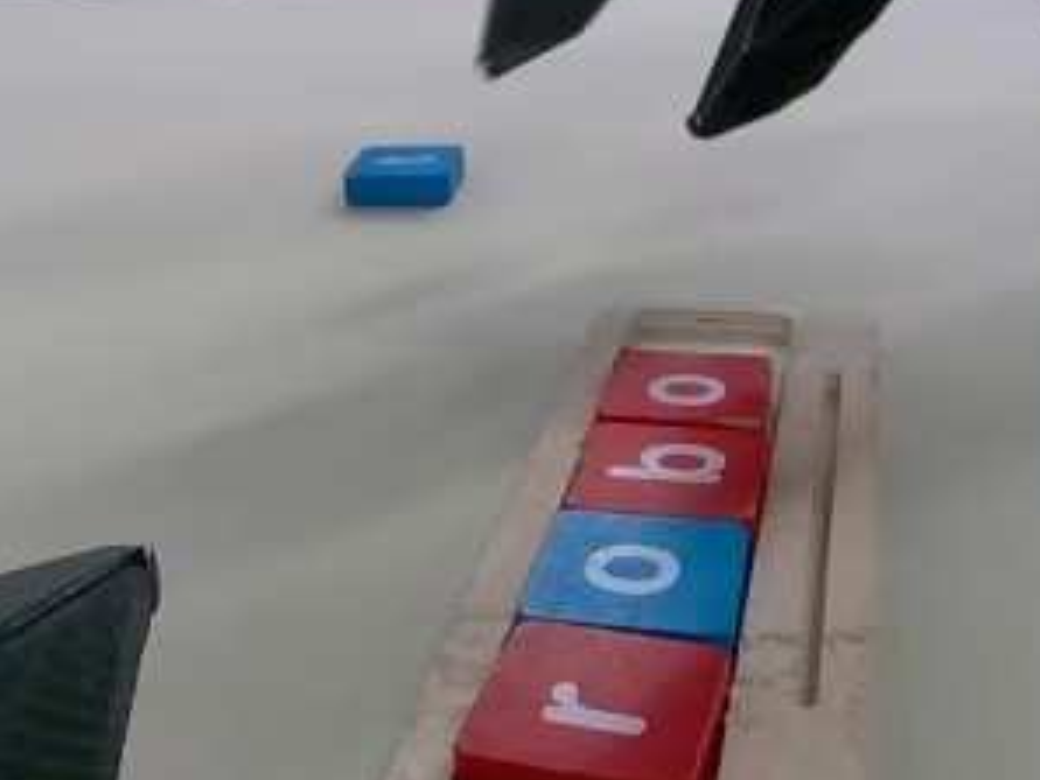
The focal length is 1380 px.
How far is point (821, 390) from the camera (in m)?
0.281
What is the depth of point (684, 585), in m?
0.213
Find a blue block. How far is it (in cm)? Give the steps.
Location: (407, 180)
Edges: (344, 178), (463, 178)
Span in the image = 463 - 344 = 119 px
Actual span ~ 3.5 cm
Distance from the camera = focal length * actual span / span in the image = 1380 * 3.5 / 119 = 40.6 cm
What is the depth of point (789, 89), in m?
0.306
